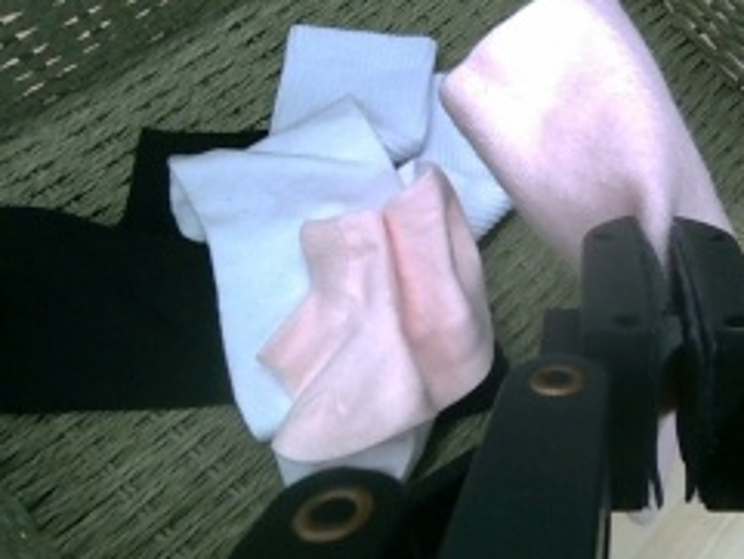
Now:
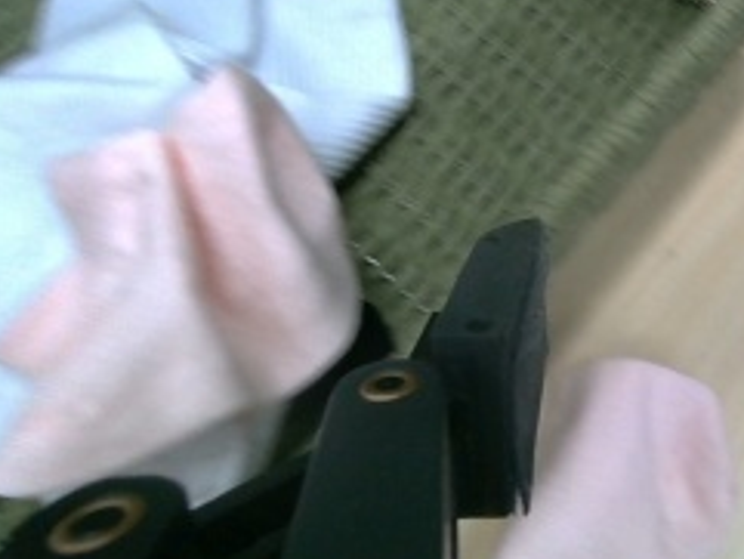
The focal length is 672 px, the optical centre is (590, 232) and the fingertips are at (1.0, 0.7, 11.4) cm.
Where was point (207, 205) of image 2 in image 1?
[405, 267]
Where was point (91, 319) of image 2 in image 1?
[325, 341]
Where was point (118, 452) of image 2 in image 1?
[359, 442]
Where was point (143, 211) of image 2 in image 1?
[368, 269]
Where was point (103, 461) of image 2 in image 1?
[349, 448]
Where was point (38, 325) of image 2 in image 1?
[288, 340]
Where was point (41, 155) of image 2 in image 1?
[289, 216]
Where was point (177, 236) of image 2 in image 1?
[390, 290]
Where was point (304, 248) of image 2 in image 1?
[467, 304]
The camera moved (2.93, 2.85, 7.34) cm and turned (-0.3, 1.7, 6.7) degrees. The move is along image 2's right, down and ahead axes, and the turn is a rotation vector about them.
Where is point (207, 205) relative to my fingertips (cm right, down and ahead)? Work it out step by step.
Same point in image 1: (405, 267)
Lens distortion: small
Corrected for the turn = (405, 267) rotated by (0.3, -1.7, -6.7) degrees = (389, 286)
Disparity in x = 389 − 207 = 182 px
Pixels from centre = 389 − 590 = -201 px
Depth = (focal length × move right − pixels from centre × move ahead) / disparity = (672 × 2.93 − (-201) × 7.34) / 182 = (1968.96 − (-1475.34)) / 182 = 3444.3 / 182 = 18.9 cm
Right of the camera = (x − centre x) × depth / focal length = (207 − 590) × 18.9 / 672 = -10.8 cm
Down from the camera = (y − centre y) × depth / focal length = (205 − 232) × 18.9 / 672 = -0.8 cm
From the fingertips = (right, down, depth) − fingertips = (-10.8, -0.8, 18.9) − (1.0, 0.7, 11.4) = (-11.8, -1.5, 7.5) cm
Between the fingers? no
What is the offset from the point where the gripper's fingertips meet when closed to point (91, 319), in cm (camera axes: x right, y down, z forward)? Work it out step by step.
Same point in image 1: (325, 341)
Lens distortion: small
Corrected for the turn = (325, 341) rotated by (0.3, -1.7, -6.7) degrees = (317, 370)
Disparity in x = 317 − 91 = 226 px
Pixels from centre = 317 − 590 = -273 px
Depth = (focal length × move right − pixels from centre × move ahead) / disparity = (672 × 2.93 − (-273) × 7.34) / 226 = (1968.96 − (-2003.82)) / 226 = 3972.78 / 226 = 17.6 cm
Right of the camera = (x − centre x) × depth / focal length = (91 − 590) × 17.6 / 672 = -13.1 cm
Down from the camera = (y − centre y) × depth / focal length = (319 − 232) × 17.6 / 672 = 2.3 cm
From the fingertips = (right, down, depth) − fingertips = (-13.1, 2.3, 17.6) − (1.0, 0.7, 11.4) = (-14.1, 1.6, 6.2) cm
Between the fingers? no
